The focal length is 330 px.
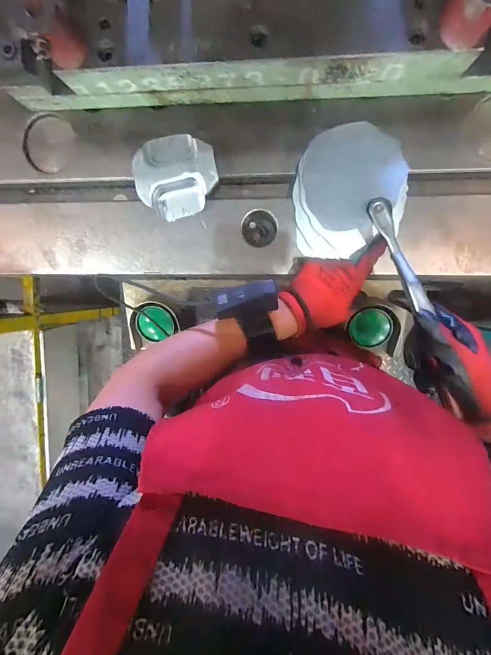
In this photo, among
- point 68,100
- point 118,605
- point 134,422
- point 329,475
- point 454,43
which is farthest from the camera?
point 68,100

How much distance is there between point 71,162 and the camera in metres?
0.520

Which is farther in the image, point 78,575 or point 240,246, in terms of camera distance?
point 240,246

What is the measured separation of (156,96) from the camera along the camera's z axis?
17.66 inches

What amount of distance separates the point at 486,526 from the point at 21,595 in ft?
0.882

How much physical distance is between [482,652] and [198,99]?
1.948 feet

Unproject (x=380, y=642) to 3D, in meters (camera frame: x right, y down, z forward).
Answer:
(0.063, 0.148, 0.154)

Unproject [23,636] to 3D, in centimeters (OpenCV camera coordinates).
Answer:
(-10.6, 14.8, 15.8)

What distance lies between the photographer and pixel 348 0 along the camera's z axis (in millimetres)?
366

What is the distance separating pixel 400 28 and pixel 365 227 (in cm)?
21.5

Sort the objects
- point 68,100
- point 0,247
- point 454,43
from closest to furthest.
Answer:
1. point 454,43
2. point 68,100
3. point 0,247

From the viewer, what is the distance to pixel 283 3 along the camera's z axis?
1.220ft

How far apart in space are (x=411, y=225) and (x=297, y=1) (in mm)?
309

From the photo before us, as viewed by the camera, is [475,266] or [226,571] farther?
[475,266]

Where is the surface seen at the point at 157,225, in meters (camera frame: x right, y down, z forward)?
(-0.134, -0.156, 0.501)

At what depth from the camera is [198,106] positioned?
47.3 centimetres

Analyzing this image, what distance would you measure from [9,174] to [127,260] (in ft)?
0.752

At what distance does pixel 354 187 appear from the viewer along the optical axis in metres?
0.430

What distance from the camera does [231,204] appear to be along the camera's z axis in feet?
1.603

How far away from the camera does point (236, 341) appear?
1.250ft

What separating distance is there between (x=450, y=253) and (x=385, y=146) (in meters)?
0.178

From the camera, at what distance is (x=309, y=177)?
0.444m

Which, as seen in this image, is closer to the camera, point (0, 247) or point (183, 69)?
point (183, 69)
